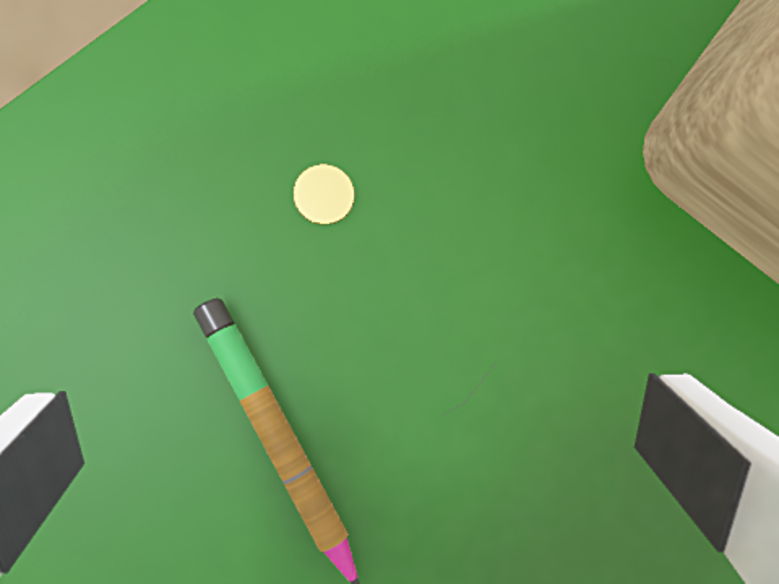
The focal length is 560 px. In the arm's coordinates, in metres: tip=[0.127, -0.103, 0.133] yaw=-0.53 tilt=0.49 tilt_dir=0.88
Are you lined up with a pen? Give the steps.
Pen: pixel (276, 435)
Spot straight below the gripper: (334, 398)
Error right in the image ≈ -0.020 m
Error up in the image ≈ -0.011 m
Image right, in the arm's axes = (cos(yaw), sin(yaw)) = (cos(-0.53), sin(-0.53)) = (0.863, -0.506)
Image up, in the arm's axes = (-sin(yaw), cos(yaw)) = (0.506, 0.863)
Move = error right × image right + error up × image up = -0.020 × (0.863, -0.506) + (-0.011) × (0.506, 0.863) = (-0.023, 0.001) m
Target = tip + move = (0.127, -0.103) + (-0.023, 0.001) = (0.104, -0.102) m
Length of the move = √((-0.023)² + 0.001²) = 0.023 m
Lined up (within 0.02 m)? 0.023 ≥ 0.02, so no
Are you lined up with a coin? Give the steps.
Coin: pixel (323, 195)
Spot straight below the gripper: (334, 398)
Error right in the image ≈ -0.003 m
Error up in the image ≈ 0.072 m
Image right, in the arm's axes = (cos(yaw), sin(yaw)) = (cos(-0.53), sin(-0.53)) = (0.863, -0.506)
Image up, in the arm's axes = (-sin(yaw), cos(yaw)) = (0.506, 0.863)
Move = error right × image right + error up × image up = -0.003 × (0.863, -0.506) + 0.072 × (0.506, 0.863) = (0.034, 0.064) m
Target = tip + move = (0.127, -0.103) + (0.034, 0.064) = (0.161, -0.039) m
Length of the move = √(0.034² + 0.064²) = 0.072 m
Lined up (within 0.02 m)? 0.072 ≥ 0.02, so no
